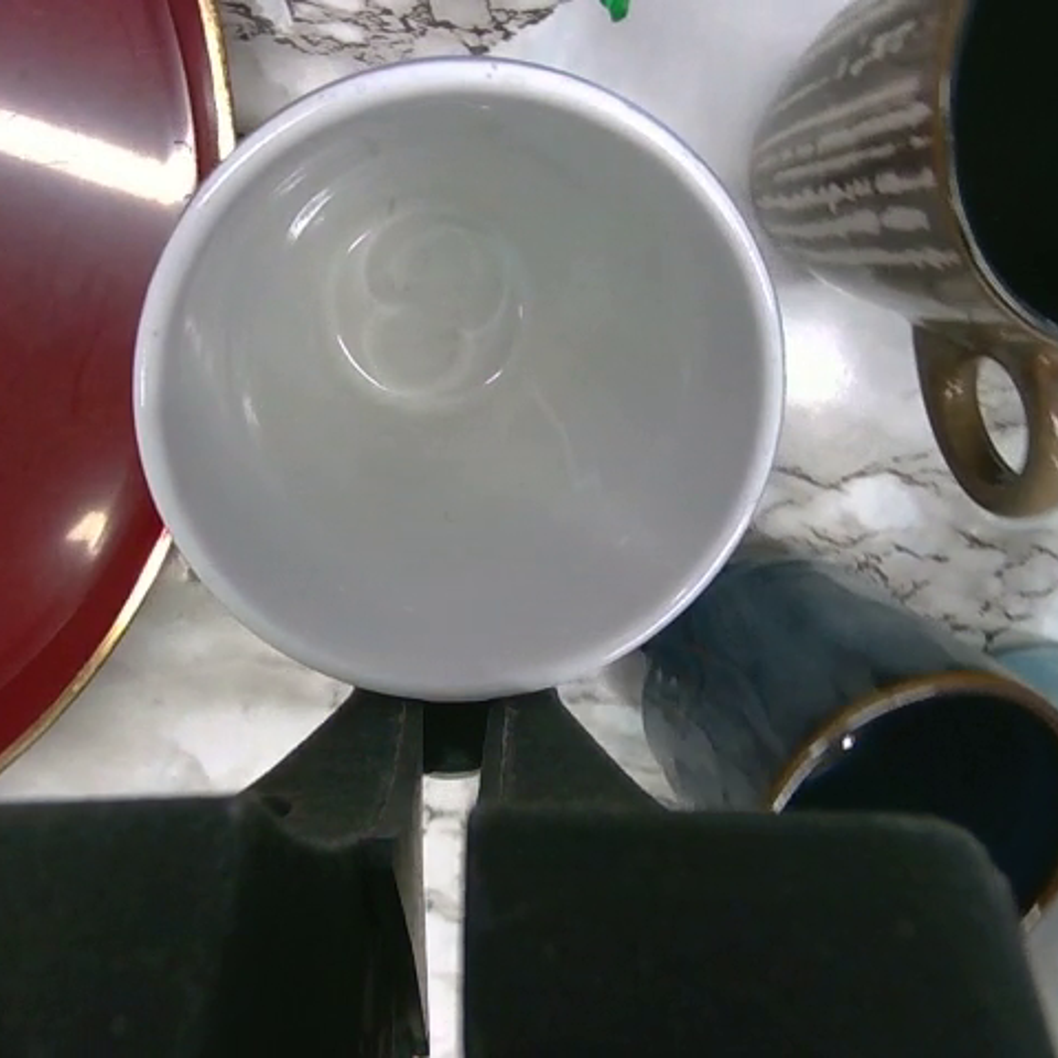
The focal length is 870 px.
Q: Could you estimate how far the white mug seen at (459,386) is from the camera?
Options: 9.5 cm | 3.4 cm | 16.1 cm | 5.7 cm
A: 16.1 cm
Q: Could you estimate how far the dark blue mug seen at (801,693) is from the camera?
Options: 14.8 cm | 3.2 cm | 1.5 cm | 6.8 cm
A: 14.8 cm
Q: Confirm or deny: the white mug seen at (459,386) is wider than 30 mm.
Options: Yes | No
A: Yes
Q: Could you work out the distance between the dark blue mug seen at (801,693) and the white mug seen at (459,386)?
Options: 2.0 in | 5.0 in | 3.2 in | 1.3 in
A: 3.2 in
